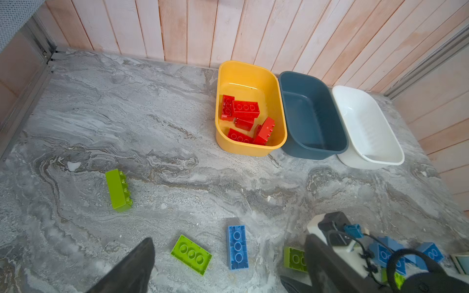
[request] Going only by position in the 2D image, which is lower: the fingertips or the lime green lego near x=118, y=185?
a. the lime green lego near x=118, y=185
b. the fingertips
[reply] b
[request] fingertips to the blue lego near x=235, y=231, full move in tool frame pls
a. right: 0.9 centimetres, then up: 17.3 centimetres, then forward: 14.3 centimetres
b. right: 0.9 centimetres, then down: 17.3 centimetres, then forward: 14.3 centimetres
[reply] b
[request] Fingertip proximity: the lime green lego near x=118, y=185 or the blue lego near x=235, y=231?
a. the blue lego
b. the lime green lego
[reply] a
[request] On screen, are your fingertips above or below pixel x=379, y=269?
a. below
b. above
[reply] b
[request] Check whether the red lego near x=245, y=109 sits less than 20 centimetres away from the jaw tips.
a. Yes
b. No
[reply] b
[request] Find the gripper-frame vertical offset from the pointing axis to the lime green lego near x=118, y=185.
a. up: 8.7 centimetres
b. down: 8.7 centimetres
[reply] b
